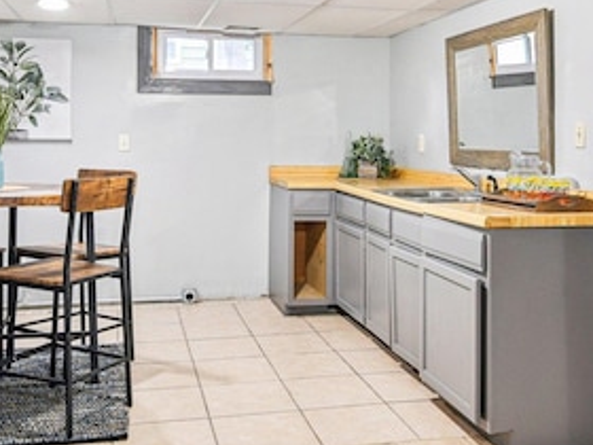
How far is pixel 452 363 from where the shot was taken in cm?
316

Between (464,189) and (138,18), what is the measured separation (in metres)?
2.40

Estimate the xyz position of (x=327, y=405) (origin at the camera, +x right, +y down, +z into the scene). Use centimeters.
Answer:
(14, 82, 340)

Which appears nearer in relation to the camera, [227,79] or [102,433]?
[102,433]

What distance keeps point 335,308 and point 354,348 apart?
0.81 metres

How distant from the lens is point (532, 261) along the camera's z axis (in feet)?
9.39

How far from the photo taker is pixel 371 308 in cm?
428

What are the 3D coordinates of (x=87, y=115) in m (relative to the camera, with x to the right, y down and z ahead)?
(-1.49, -0.77, 5.05)

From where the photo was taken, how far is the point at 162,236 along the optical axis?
5282mm

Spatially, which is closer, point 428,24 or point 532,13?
point 532,13

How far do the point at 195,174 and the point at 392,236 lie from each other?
196cm

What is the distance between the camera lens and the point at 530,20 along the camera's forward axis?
3492mm

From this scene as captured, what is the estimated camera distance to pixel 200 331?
4.58 metres

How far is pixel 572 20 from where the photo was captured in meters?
3.22

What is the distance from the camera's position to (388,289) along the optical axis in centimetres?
394

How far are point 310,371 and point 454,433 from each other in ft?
3.12

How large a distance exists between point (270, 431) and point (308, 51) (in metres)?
3.15

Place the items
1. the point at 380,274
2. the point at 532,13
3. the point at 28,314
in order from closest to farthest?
the point at 532,13, the point at 380,274, the point at 28,314

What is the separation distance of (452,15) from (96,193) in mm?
2600

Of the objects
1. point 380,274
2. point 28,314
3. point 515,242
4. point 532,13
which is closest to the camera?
point 515,242

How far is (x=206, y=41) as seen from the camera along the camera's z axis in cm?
525

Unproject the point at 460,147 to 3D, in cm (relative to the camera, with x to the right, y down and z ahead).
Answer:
(100, -47, 439)

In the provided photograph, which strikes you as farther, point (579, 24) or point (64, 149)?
point (64, 149)
